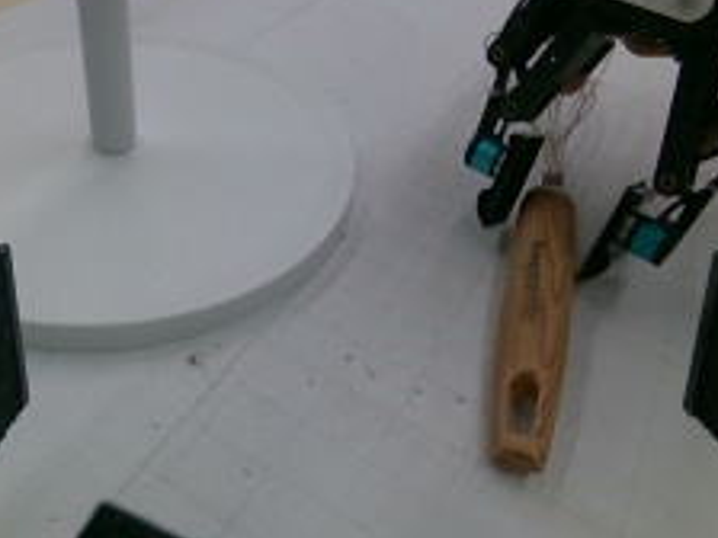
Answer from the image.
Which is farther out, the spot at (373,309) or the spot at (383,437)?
spot at (373,309)

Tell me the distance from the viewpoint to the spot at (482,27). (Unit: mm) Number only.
457

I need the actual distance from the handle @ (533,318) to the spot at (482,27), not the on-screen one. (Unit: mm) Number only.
277

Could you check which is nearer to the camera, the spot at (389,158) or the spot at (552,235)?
spot at (552,235)

